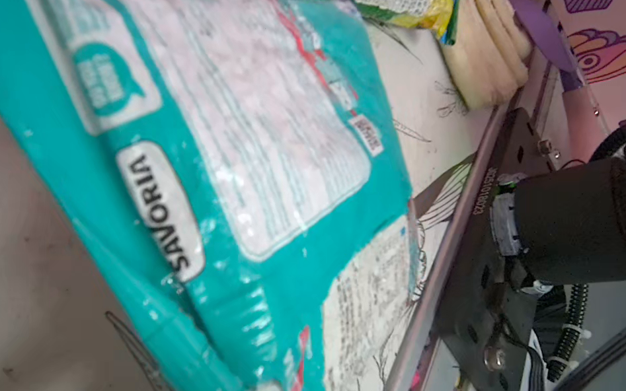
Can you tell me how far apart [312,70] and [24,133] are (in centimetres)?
7.2

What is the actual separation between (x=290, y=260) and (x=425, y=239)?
17.2 cm

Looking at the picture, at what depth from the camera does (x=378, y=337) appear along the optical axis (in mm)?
124

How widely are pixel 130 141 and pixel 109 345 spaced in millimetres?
78

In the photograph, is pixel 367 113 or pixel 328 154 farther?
pixel 367 113

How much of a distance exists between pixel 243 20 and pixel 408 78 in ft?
0.600

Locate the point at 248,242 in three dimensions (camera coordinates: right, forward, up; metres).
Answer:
(-0.012, 0.077, -0.008)

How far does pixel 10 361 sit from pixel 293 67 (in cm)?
9.7

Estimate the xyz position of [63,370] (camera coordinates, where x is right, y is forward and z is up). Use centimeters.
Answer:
(-6.6, 11.0, -4.3)

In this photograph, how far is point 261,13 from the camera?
106 mm

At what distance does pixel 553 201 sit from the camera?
0.260 m

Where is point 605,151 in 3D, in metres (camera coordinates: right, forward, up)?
(0.162, 0.272, 0.023)

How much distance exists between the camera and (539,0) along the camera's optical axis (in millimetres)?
488

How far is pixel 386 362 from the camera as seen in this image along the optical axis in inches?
8.04

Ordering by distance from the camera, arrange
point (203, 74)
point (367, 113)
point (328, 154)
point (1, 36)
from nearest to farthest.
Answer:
point (1, 36), point (203, 74), point (328, 154), point (367, 113)

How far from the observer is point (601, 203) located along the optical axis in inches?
9.62

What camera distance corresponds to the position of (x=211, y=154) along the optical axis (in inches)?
2.97

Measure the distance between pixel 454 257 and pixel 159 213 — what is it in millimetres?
218

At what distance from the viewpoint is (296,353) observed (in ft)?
0.278

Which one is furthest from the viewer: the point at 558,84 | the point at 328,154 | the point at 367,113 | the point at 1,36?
the point at 558,84

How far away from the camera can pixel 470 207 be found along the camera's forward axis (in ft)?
0.927

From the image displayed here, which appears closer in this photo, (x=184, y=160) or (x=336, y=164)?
(x=184, y=160)
